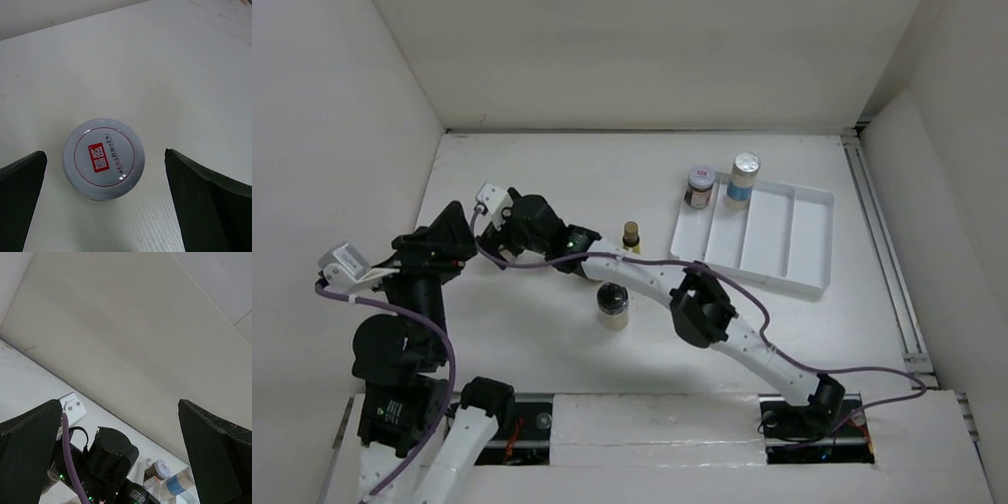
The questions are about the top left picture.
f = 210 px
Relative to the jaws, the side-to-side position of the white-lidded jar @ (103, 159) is 0.1 cm left.
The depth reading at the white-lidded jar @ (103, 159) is 14.8 cm.
